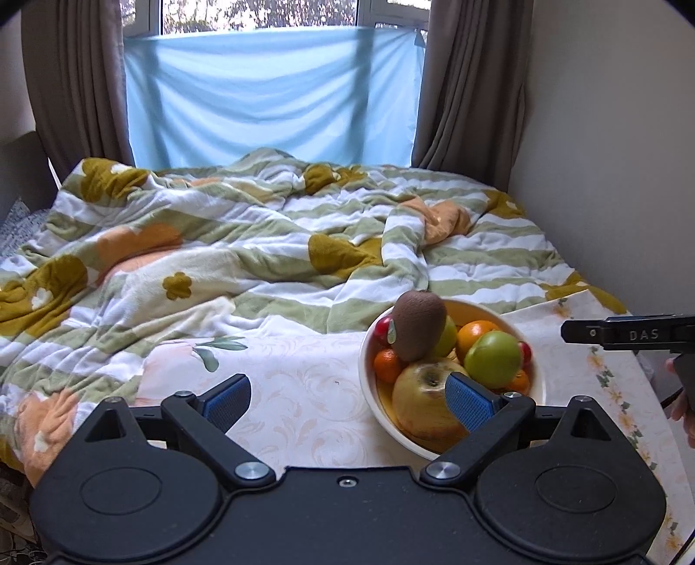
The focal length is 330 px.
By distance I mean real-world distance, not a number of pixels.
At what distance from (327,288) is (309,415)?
41.3 centimetres

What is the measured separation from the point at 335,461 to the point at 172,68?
4.834 feet

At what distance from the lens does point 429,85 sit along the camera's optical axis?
1044 mm

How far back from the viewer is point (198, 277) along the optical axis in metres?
0.61

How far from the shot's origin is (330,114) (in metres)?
1.21

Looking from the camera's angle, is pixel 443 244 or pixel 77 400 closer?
pixel 77 400

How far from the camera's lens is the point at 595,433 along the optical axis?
2.78 inches

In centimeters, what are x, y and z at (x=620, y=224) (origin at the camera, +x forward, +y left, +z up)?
(68.8, -81.3, 23.6)

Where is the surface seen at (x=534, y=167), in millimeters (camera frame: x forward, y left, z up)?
(1045, -738, 539)

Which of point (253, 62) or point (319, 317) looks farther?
point (253, 62)

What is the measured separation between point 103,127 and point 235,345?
4.068ft

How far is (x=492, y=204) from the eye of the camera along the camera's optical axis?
100.0 cm

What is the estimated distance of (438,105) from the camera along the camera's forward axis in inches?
43.78

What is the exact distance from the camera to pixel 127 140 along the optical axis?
0.96m

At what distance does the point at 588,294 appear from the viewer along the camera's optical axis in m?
0.42

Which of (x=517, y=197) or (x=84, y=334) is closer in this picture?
(x=84, y=334)

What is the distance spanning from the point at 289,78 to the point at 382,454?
135.4 centimetres

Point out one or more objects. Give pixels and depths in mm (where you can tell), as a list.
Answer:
- bowl [369, 391]: 266 mm
- yellow apple [424, 402]: 236 mm
- blue sheet [269, 96]: 1110 mm
- wall [608, 152]
